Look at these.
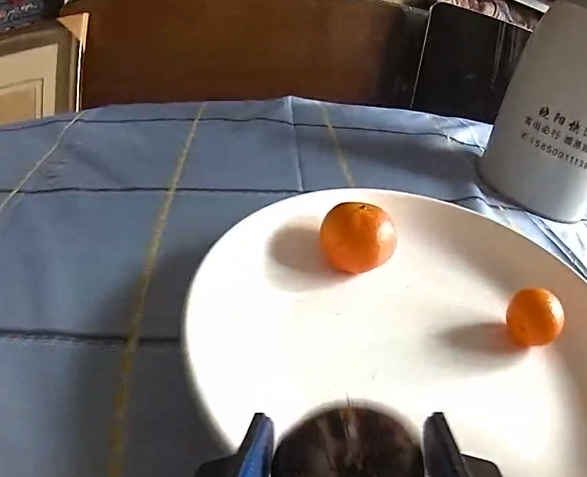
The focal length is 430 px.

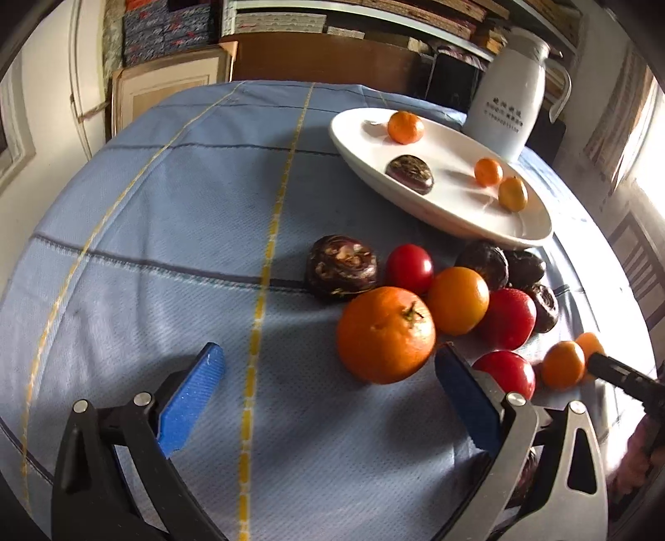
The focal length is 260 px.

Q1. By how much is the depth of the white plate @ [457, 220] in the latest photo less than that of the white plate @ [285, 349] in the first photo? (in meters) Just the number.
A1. 0.066

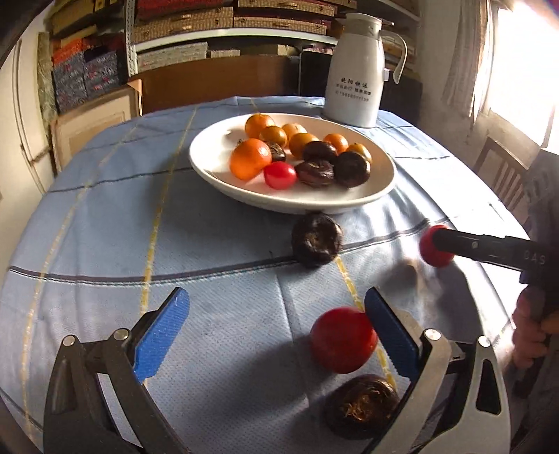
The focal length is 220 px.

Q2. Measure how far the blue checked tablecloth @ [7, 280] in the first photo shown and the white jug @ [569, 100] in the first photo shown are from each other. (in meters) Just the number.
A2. 0.495

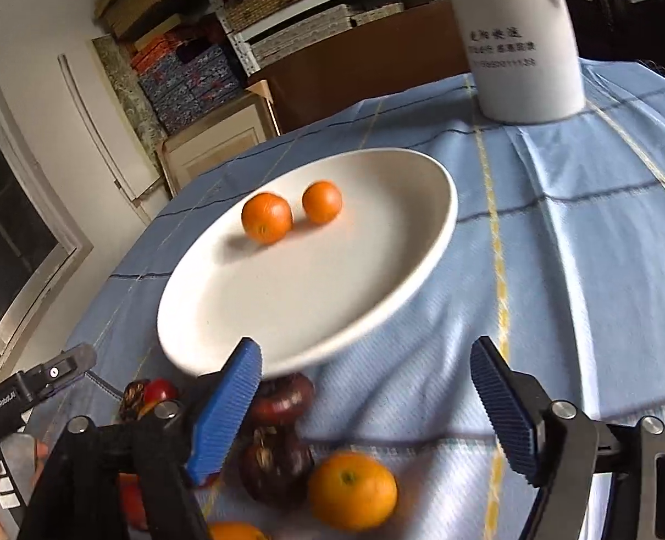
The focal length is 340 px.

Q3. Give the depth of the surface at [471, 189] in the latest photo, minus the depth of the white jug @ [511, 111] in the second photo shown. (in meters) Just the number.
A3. -0.047

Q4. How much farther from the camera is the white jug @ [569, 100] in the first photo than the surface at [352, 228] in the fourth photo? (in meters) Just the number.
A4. 0.063

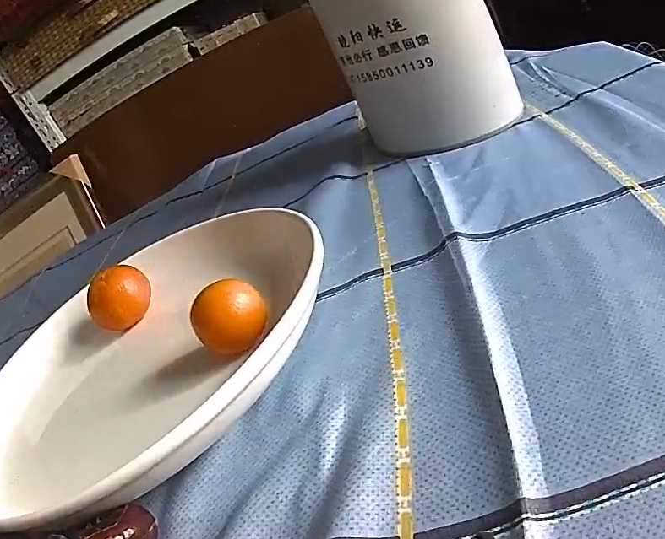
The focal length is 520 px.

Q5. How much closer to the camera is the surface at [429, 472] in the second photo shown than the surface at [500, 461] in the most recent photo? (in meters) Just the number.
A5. 0.067

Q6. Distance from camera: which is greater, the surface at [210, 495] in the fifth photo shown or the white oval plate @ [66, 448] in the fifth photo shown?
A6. white oval plate @ [66, 448] in the fifth photo shown

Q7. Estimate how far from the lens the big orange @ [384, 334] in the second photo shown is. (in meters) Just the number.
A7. 0.098

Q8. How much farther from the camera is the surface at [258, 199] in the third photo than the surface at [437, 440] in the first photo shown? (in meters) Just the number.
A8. 0.071

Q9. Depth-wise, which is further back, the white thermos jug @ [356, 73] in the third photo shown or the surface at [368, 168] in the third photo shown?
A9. white thermos jug @ [356, 73] in the third photo shown

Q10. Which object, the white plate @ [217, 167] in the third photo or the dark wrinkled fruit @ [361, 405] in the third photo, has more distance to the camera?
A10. white plate

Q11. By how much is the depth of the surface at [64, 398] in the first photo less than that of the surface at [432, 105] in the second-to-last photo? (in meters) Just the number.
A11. 0.265

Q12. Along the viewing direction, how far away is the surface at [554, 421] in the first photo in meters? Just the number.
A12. 0.179

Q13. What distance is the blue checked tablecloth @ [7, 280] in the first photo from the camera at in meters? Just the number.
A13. 0.241

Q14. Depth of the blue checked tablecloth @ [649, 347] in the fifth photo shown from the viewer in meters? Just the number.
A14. 0.168

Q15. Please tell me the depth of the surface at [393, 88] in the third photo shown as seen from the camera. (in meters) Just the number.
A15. 1.054

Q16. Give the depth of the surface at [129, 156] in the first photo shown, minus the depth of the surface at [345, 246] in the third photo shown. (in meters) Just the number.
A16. 0.211

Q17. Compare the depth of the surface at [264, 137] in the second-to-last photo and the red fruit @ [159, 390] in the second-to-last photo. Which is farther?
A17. surface at [264, 137] in the second-to-last photo

